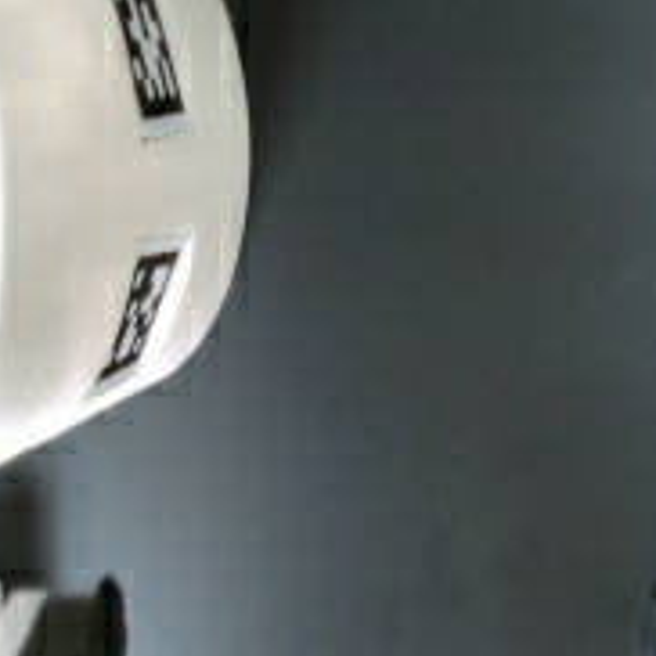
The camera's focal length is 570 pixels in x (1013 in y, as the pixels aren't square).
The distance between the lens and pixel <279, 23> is 7 inches.
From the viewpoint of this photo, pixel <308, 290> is 7 inches away.
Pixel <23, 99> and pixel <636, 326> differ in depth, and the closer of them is pixel <23, 99>.
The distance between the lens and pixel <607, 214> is 7 inches.
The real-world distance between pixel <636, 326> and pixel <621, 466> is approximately 1 inch.
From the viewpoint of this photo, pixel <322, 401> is 7 inches away.
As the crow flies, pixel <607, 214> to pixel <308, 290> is 4 inches.
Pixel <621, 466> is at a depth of 7 inches.
